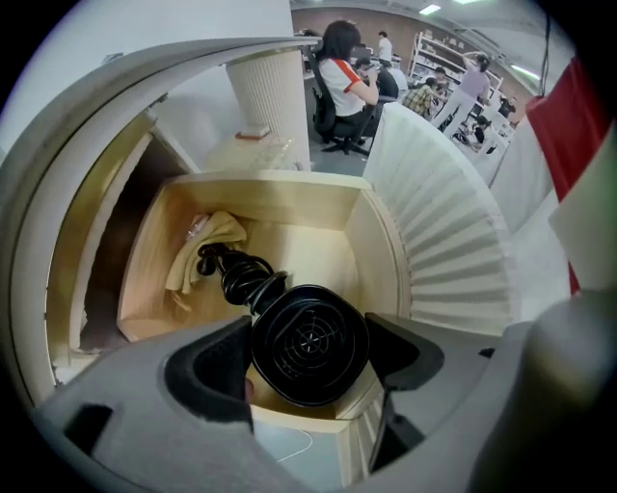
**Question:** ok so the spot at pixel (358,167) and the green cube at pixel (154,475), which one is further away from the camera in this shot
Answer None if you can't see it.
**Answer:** None

